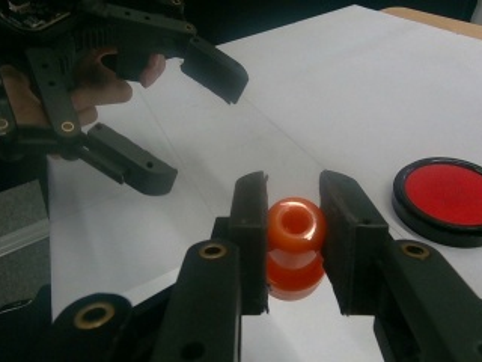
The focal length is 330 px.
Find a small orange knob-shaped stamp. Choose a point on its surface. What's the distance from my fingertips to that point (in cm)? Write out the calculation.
Where the fingertips would meet: at (290, 199), depth: about 11.2 cm
Small orange knob-shaped stamp: at (297, 227), depth: about 9.3 cm
Forward = object depth - fingertip depth = 9.3 - 11.2 = -1.9 cm
Right of the fingertips: about 0.1 cm
Down from the fingertips: about 0.7 cm
Distance = sqrt(forward^2 + right^2 + down^2) = sqrt((-1.9)^2 + 0.1^2 + 0.7^2) = 2.0 cm
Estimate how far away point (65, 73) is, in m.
0.15
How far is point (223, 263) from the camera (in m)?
0.07
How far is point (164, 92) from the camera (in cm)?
38.0
